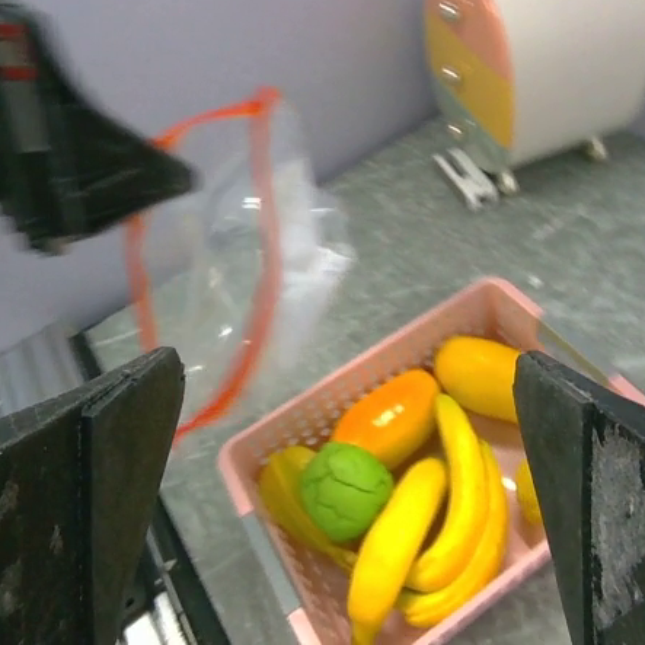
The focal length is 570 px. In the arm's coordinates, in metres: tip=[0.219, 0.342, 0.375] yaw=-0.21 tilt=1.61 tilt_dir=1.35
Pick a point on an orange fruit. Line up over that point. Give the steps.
Orange fruit: at (392, 420)
Where the gripper would land: (454, 612)
Gap right in the picture ~ -0.040 m
Gap up in the picture ~ 0.152 m
Picture right, in the arm's axes = (cos(yaw), sin(yaw)) = (cos(-0.21), sin(-0.21)) = (0.978, -0.208)
Picture up, in the arm's axes = (-sin(yaw), cos(yaw)) = (0.208, 0.978)
Move = gap right * picture right + gap up * picture up = -0.040 * (0.978, -0.208) + 0.152 * (0.208, 0.978) = (-0.008, 0.157) m
Target = tip + move = (0.219, 0.342) + (-0.008, 0.157) = (0.211, 0.499) m
Length of the move = sqrt((-0.008)**2 + 0.157**2) = 0.157 m
Lined up before the move (within 0.02 m)? 0.157 >= 0.02, so no
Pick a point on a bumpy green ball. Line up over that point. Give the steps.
Bumpy green ball: at (347, 485)
Where the gripper would land: (454, 612)
Gap right in the picture ~ -0.067 m
Gap up in the picture ~ 0.080 m
Picture right, in the arm's axes = (cos(yaw), sin(yaw)) = (cos(-0.21), sin(-0.21)) = (0.978, -0.208)
Picture up, in the arm's axes = (-sin(yaw), cos(yaw)) = (0.208, 0.978)
Move = gap right * picture right + gap up * picture up = -0.067 * (0.978, -0.208) + 0.080 * (0.208, 0.978) = (-0.049, 0.092) m
Target = tip + move = (0.219, 0.342) + (-0.049, 0.092) = (0.170, 0.434) m
Length of the move = sqrt((-0.049)**2 + 0.092**2) = 0.104 m
Lined up before the move (within 0.02 m)? 0.104 >= 0.02, so no
